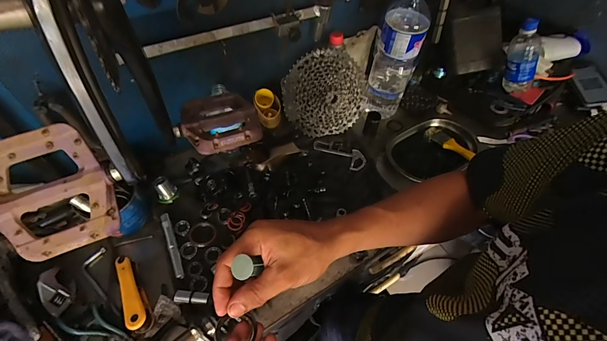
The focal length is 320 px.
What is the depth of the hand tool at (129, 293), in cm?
52.1
